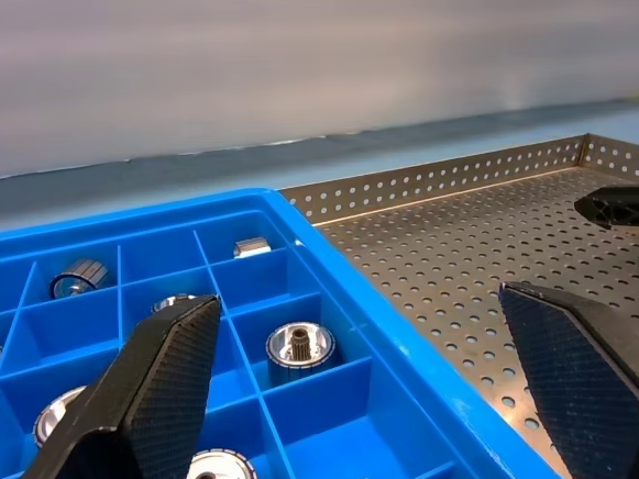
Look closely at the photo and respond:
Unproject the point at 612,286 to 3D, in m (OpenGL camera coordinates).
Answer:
(0.211, -0.034, -0.309)

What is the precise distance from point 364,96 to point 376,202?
0.274 m

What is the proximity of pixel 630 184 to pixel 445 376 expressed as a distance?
45.2cm

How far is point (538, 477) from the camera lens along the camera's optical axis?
12.1 cm

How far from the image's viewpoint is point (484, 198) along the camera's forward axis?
17.87 inches

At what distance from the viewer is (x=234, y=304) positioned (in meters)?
0.278

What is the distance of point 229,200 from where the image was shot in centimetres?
31.3

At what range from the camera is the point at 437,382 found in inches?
5.99

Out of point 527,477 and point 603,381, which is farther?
point 527,477

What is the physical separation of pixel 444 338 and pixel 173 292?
165mm

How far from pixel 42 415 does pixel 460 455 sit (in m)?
0.167

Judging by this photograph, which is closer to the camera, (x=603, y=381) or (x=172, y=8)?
(x=603, y=381)

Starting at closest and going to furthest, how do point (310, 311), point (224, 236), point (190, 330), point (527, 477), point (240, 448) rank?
point (190, 330) < point (527, 477) < point (240, 448) < point (310, 311) < point (224, 236)

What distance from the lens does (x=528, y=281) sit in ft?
1.036

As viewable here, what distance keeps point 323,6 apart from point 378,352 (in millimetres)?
511

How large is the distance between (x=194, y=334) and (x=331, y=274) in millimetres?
137

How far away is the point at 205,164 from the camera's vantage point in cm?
54.9

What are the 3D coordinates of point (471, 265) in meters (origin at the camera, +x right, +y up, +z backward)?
(0.119, -0.021, -0.337)

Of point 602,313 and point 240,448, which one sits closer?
point 602,313

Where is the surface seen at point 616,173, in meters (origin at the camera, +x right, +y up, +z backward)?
(0.342, 0.077, -0.494)

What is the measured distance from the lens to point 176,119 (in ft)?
1.823

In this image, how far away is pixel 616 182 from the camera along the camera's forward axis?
1.575 ft

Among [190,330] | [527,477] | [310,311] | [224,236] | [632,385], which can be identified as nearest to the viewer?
[632,385]
